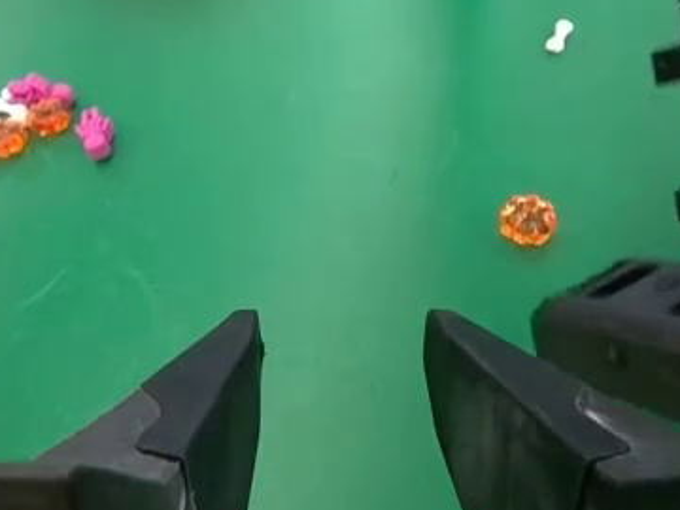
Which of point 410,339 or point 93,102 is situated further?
point 93,102

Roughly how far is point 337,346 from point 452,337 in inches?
5.69

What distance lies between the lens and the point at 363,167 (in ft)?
0.975

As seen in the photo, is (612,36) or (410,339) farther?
(612,36)

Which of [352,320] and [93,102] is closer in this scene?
[352,320]

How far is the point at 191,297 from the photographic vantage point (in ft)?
0.822

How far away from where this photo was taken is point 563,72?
0.339 m

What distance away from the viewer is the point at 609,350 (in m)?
0.147

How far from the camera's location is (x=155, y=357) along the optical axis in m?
0.233

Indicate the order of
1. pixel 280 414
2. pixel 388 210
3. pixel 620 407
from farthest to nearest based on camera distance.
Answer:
1. pixel 388 210
2. pixel 280 414
3. pixel 620 407

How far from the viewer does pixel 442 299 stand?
25.0 cm

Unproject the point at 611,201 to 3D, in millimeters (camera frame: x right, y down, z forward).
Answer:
(119, -24, 281)

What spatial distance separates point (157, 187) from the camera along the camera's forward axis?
29.0cm

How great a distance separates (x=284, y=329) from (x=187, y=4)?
0.860ft

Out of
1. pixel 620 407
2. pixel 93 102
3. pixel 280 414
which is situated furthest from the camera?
pixel 93 102

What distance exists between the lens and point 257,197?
285mm

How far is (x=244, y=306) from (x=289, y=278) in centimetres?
2.3

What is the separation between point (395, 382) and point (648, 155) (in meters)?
0.171

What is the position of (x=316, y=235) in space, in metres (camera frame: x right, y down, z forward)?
(-0.011, -0.009, 0.271)

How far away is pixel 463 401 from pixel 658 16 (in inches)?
14.32

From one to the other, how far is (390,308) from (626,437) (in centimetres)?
18.1

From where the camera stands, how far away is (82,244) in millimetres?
269

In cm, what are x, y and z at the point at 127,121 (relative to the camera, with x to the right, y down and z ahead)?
(-11.6, -7.2, 32.1)
